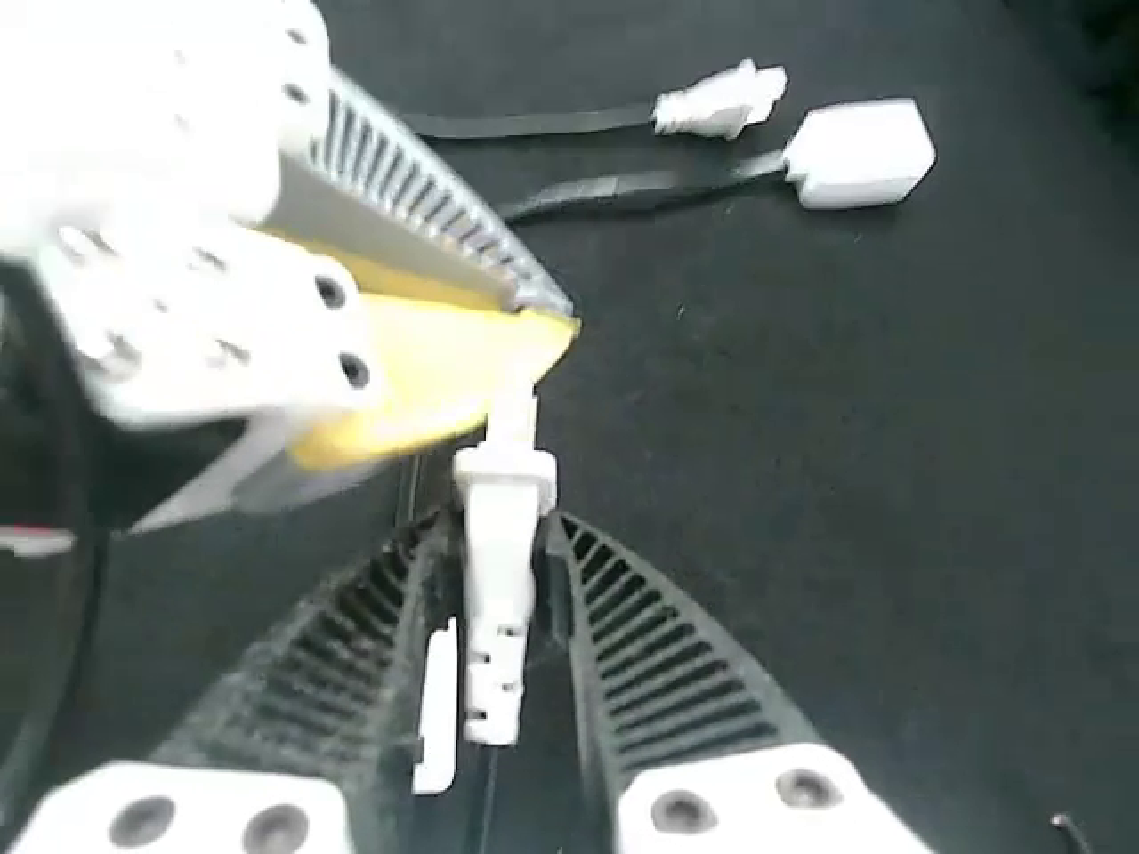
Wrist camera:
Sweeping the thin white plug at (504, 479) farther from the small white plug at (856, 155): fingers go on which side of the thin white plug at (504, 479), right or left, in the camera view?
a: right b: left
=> a
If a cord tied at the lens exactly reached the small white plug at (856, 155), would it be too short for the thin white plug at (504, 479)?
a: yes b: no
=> b
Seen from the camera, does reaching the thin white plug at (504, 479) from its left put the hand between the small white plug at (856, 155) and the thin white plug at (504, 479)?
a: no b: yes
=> a
